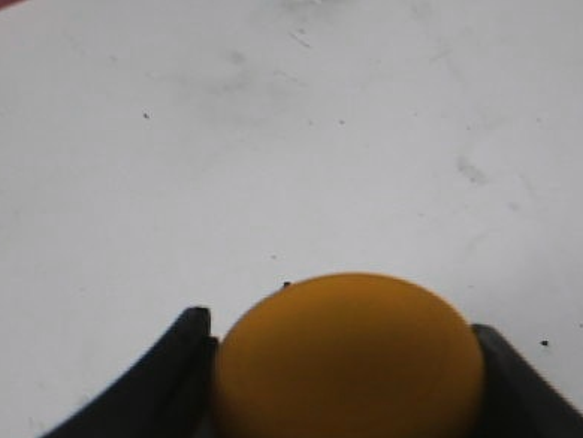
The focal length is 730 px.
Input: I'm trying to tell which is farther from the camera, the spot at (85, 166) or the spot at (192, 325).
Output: the spot at (85, 166)
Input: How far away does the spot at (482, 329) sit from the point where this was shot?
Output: 4.5 in
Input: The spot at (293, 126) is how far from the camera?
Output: 12.6 in
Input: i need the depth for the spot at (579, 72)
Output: 12.2 in
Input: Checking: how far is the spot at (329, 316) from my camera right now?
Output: 4.3 in
